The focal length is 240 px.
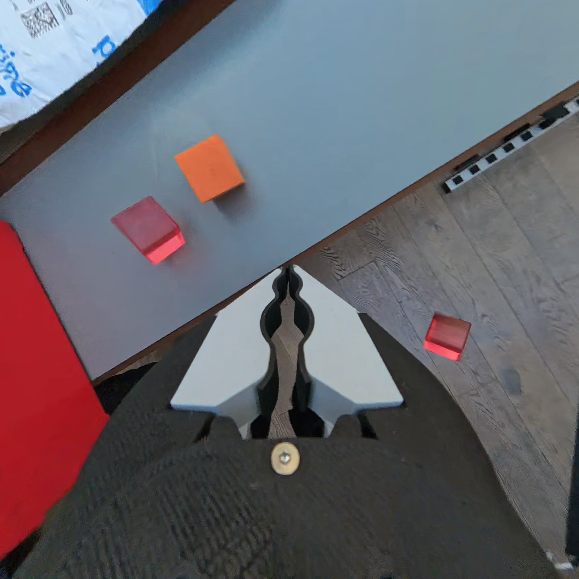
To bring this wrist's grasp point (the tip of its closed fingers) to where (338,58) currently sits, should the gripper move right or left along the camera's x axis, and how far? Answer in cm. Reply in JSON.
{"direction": "right", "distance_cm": 3.1}

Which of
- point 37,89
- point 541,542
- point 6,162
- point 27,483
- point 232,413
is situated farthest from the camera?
point 541,542

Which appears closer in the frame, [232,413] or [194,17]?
[232,413]

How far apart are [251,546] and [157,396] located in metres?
0.042

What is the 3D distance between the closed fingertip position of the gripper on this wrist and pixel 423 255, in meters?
0.949

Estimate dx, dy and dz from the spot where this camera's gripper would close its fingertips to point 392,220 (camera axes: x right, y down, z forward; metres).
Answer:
(0.405, -0.256, 0.802)

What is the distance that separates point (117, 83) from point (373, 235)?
3.027 feet

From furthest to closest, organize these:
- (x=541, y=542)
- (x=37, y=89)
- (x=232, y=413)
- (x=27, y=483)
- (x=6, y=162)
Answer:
(x=541, y=542) → (x=6, y=162) → (x=37, y=89) → (x=27, y=483) → (x=232, y=413)

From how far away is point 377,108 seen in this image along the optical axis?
14.2cm

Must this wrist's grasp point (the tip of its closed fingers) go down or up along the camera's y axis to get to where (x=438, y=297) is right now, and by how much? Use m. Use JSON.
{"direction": "down", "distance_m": 0.045}

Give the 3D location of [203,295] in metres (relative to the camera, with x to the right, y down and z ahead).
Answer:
(-0.058, 0.004, 0.162)

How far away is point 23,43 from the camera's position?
0.145 meters

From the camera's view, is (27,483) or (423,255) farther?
(423,255)

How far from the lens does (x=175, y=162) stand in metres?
0.163

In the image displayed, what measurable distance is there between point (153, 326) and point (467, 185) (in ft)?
3.732

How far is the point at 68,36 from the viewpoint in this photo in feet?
0.474

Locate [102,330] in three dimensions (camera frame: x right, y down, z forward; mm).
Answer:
(-134, 30, 174)

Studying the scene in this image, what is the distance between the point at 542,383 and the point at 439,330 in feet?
3.306

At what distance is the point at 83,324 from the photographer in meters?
0.177

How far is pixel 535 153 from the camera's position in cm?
86.7

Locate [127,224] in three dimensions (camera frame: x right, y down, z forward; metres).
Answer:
(-0.093, -0.037, 0.139)

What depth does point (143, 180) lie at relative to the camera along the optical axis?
0.167 metres

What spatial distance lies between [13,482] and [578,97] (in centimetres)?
150.7

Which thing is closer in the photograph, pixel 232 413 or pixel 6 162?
pixel 232 413

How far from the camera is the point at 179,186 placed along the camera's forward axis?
0.163 meters

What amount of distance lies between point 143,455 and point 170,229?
0.119 m

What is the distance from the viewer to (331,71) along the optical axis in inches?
5.73
